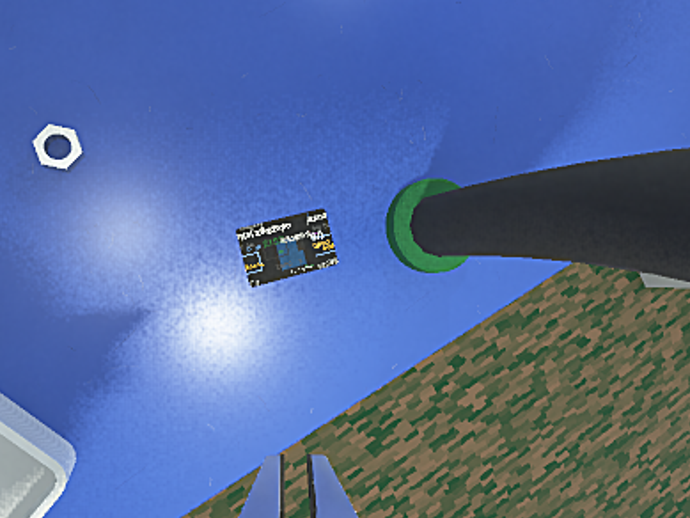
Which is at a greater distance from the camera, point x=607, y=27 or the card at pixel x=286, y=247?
point x=607, y=27
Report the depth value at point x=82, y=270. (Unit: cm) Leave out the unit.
40.2
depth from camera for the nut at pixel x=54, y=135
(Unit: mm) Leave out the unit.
387
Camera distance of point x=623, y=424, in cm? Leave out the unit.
164.6
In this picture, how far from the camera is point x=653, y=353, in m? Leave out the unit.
1.694
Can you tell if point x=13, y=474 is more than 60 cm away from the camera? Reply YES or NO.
NO
